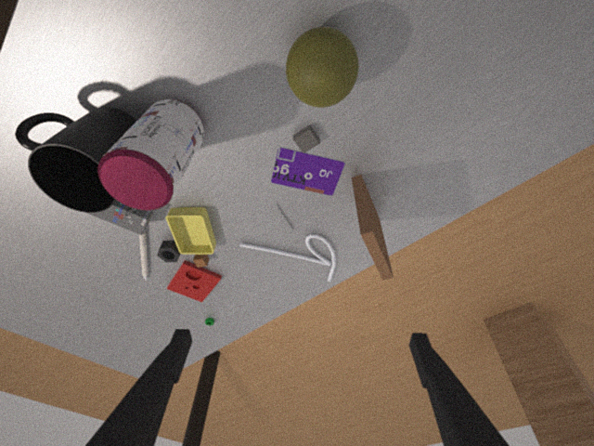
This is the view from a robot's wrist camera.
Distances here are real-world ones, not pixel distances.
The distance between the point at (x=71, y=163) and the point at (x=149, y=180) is 15 cm.
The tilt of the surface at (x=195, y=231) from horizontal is 0°.
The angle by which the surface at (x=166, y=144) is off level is 90°.
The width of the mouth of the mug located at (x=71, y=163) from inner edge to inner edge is 8 cm.
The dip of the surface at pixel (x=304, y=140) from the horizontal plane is 0°.
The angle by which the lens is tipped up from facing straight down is 41°.
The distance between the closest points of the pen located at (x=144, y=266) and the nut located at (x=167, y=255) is 2 cm.
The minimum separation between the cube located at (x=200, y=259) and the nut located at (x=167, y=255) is 2 cm.
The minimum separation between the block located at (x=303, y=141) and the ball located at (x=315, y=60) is 4 cm.
